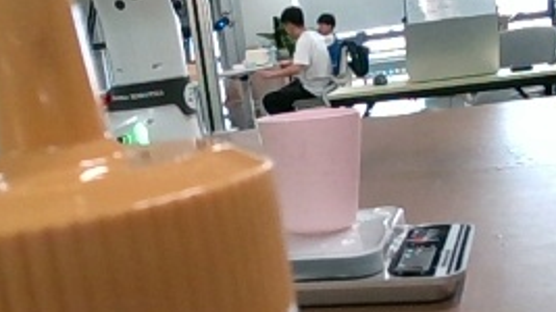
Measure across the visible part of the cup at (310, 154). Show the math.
Physical size ≈ 8.8 cm
Edges: (310, 109), (310, 234)
Size in pixels = 234 − 109 = 125 px
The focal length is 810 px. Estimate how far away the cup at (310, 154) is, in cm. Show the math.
Distance from the camera = focal length × physical size / size in pixels = 810 × 8.8 / 125 = 57.0 cm
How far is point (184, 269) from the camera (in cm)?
8.3
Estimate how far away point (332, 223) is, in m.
0.58
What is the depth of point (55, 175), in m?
0.09
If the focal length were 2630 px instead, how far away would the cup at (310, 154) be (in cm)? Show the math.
Distance from the camera = focal length × physical size / size in pixels = 2630 × 8.8 / 125 = 185.2 cm
